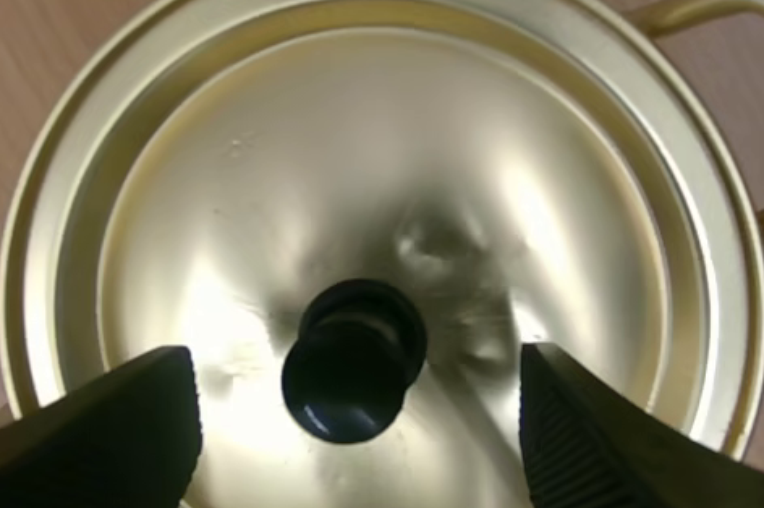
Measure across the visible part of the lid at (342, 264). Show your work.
Physical size ≈ 16.5 cm
Edge pixels: (3, 267), (761, 262)
Size in the image = √((761 − 3)² + (267 − 262)²) = 758 px
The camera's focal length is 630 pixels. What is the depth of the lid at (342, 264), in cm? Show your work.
Depth = focal length × physical size / size in the image = 630 × 16.5 / 758 = 13.7 cm
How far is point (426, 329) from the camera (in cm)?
14.2
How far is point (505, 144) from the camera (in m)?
0.140
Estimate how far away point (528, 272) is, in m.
0.142
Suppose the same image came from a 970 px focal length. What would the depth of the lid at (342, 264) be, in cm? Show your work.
Depth = focal length × physical size / size in the image = 970 × 16.5 / 758 = 21.1 cm
